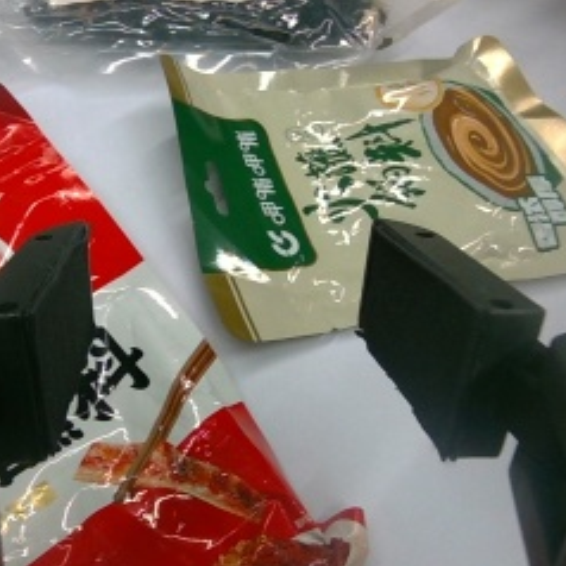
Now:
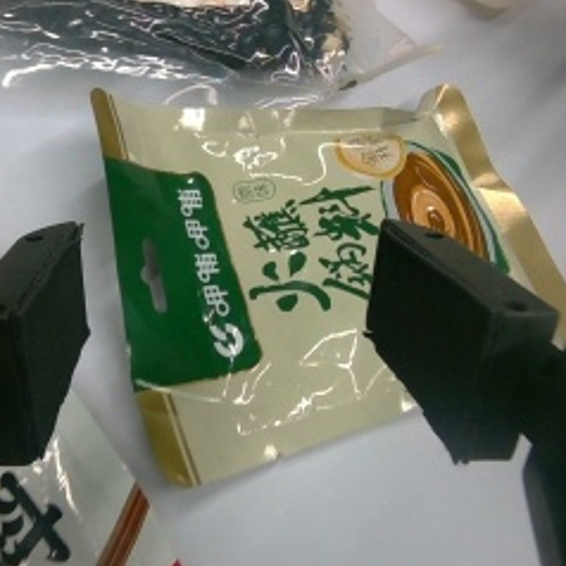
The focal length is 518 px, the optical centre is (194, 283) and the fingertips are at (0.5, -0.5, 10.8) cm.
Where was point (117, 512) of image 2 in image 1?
[188, 354]
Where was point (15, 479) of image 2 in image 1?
[106, 329]
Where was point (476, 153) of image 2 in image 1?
[518, 87]
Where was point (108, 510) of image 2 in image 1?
[180, 352]
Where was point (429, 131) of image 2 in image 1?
[467, 72]
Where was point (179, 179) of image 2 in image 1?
[237, 124]
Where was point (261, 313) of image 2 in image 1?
[314, 225]
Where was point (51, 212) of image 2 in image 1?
[134, 158]
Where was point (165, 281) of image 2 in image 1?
[225, 192]
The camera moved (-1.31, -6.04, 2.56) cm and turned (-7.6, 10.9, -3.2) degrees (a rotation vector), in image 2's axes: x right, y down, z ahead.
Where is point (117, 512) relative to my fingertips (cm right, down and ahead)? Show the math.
In image 1: (188, 354)
Lens distortion: small
Corrected for the turn = (188, 354) rotated by (7.6, -10.9, 3.2) degrees = (86, 282)
Disparity in y = 282 - 512 = -230 px
Pixels from centre = 282 - 283 = -1 px
Depth = (focal length * move down - pixels from centre * move ahead) / disparity = (518 * (-6.04) - (-1) * 2.56) / (-230) = (-3128.72 - (-2.56)) / (-230) = -3126.16 / (-230) = 13.6 cm
Right of the camera = (x - centre x) * depth / focal length = (117 - 194) * 13.6 / 518 = -2.0 cm
Down from the camera = (y - centre y) * depth / focal length = (512 - 283) * 13.6 / 518 = 6.0 cm
Offset = (right, down, depth) - fingertips = (-2.0, 6.0, 13.6) - (0.5, -0.5, 10.8) = (-2.5, 6.5, 2.8) cm
Is that point where the fingertips would close? no
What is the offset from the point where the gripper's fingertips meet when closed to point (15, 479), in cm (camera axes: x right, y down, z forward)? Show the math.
In image 1: (106, 329)
Lens distortion: small
Corrected for the turn = (106, 329) rotated by (7.6, -10.9, 3.2) degrees = (0, 252)
Disparity in y = 252 - 479 = -227 px
Pixels from centre = 252 - 283 = -31 px
Depth = (focal length * move down - pixels from centre * move ahead) / disparity = (518 * (-6.04) - (-31) * 2.56) / (-227) = (-3128.72 - (-79.36)) / (-227) = -3049.36 / (-227) = 13.4 cm
Right of the camera = (x - centre x) * depth / focal length = (15 - 194) * 13.4 / 518 = -4.6 cm
Down from the camera = (y - centre y) * depth / focal length = (479 - 283) * 13.4 / 518 = 5.1 cm
Offset = (right, down, depth) - fingertips = (-4.6, 5.1, 13.4) - (0.5, -0.5, 10.8) = (-5.1, 5.6, 2.6) cm
Is that point where the fingertips would close? no
